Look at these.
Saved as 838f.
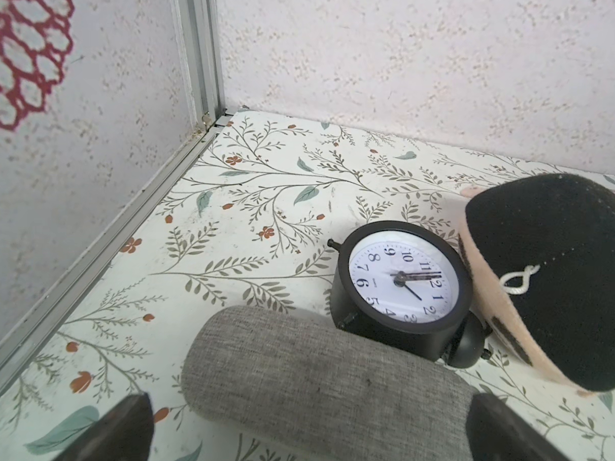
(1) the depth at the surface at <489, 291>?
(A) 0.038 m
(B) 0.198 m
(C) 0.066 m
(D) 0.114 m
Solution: B
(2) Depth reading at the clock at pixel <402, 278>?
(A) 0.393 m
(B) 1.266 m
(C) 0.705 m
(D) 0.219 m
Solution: D
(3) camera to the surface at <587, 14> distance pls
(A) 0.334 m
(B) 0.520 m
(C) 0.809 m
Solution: A
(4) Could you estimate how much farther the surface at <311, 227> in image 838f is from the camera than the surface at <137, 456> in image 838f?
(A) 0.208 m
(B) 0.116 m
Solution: A
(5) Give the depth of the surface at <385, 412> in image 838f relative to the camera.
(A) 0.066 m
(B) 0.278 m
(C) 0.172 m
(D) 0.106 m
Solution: C
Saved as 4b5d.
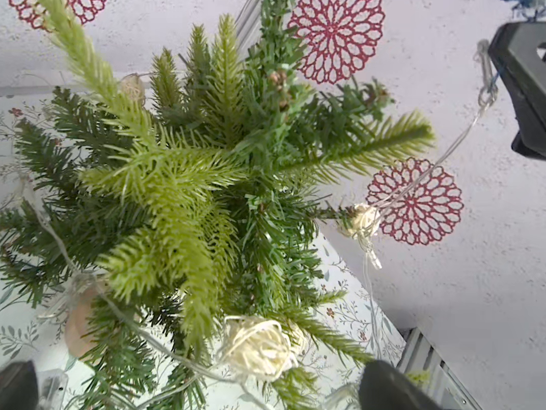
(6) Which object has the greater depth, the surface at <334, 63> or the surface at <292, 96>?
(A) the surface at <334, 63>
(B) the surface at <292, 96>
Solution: A
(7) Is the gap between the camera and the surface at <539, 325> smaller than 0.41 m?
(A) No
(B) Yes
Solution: A
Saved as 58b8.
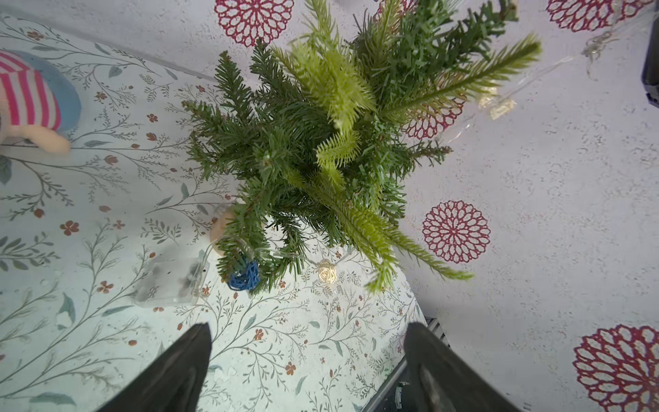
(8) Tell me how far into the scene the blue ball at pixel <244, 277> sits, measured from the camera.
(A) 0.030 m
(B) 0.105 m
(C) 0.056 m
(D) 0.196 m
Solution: D
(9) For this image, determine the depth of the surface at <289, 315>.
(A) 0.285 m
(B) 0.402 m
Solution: B
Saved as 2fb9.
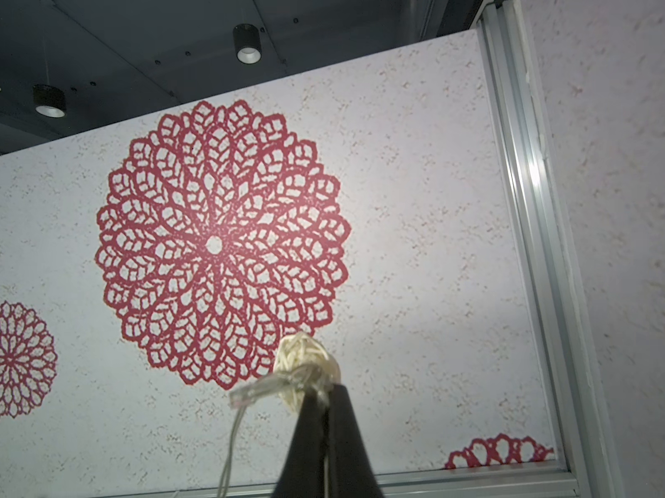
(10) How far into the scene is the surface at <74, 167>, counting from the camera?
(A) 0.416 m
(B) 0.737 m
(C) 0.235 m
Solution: A
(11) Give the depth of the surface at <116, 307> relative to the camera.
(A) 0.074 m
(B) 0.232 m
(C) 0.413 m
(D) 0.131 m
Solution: C
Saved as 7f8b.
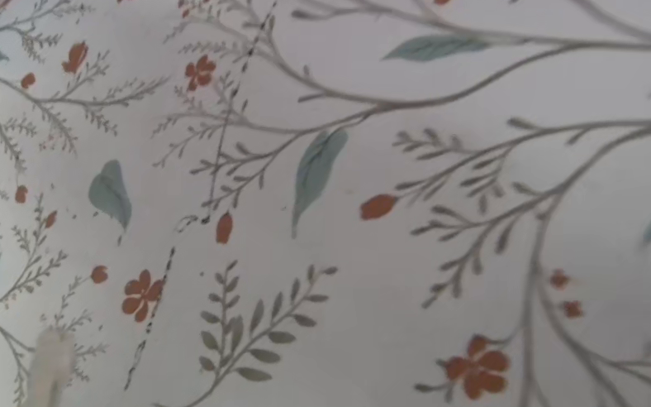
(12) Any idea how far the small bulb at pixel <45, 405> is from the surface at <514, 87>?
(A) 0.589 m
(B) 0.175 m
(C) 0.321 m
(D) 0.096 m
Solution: B
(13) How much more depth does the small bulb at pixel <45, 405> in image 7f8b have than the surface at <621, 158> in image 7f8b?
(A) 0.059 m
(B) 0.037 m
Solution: B
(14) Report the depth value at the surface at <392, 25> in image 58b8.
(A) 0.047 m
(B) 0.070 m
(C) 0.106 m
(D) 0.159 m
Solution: D
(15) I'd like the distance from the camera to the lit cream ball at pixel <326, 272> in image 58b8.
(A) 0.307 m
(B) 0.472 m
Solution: B
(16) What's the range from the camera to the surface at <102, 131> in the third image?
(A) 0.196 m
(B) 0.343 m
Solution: B
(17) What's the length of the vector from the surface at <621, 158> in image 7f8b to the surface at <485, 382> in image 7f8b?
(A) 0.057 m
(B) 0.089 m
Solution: A
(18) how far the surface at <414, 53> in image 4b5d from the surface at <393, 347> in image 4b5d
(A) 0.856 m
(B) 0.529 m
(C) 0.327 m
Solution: B
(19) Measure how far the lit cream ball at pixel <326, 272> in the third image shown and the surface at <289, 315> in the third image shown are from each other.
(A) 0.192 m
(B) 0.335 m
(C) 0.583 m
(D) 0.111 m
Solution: D
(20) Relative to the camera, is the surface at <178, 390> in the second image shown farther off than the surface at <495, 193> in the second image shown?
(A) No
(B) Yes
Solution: A
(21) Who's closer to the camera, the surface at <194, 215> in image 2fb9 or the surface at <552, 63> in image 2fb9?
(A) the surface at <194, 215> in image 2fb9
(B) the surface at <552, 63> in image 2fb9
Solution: B
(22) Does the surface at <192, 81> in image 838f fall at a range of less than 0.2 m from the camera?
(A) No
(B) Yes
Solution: A
